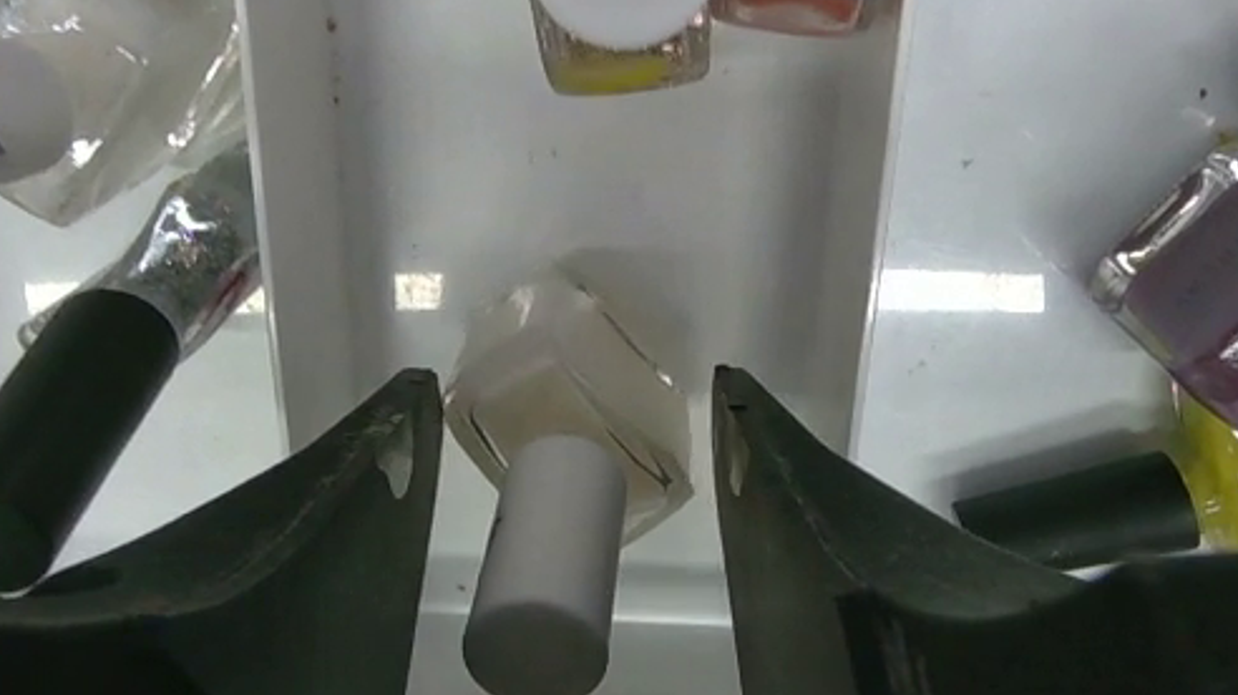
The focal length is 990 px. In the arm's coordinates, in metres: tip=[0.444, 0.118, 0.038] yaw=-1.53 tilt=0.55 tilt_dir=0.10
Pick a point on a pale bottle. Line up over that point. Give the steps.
Pale bottle: pixel (572, 459)
Where the gripper would land: (572, 388)
Error right in the image ≈ 0.002 m
Error up in the image ≈ 0.000 m
Image right, in the arm's axes = (cos(yaw), sin(yaw)) = (cos(-1.53), sin(-1.53)) = (0.041, -0.999)
Image up, in the arm's axes = (-sin(yaw), cos(yaw)) = (0.999, 0.041)
Move = error right × image right + error up × image up = 0.002 × (0.041, -0.999) + 0.000 × (0.999, 0.041) = (0.000, -0.002) m
Target = tip + move = (0.444, 0.118) + (0.000, -0.002) = (0.444, 0.116) m
Length of the move = √(0.000² + (-0.002)²) = 0.002 m
Lined up before the move (within 0.02 m)? 0.002 < 0.02, so yes
